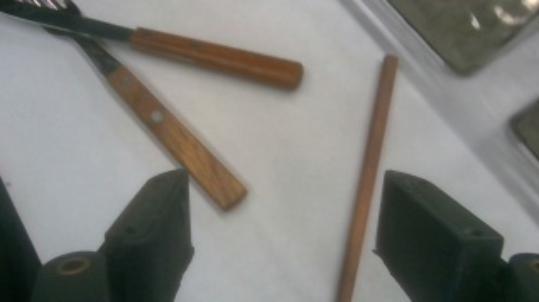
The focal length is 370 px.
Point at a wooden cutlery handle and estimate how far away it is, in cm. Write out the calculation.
Pixel: (274, 71)
Endpoints: (131, 38), (301, 77)
Apparent size = sqrt((301 - 131)^2 + (77 - 38)^2) = 174 px
Actual size ≈ 9.6 cm
Distance from the camera = focal length * actual size / apparent size = 370 * 9.6 / 174 = 20.4 cm
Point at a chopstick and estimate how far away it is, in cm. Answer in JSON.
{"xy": [384, 91], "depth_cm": 20.5}
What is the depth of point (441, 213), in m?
0.077
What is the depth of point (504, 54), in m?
0.212
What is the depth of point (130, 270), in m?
0.069
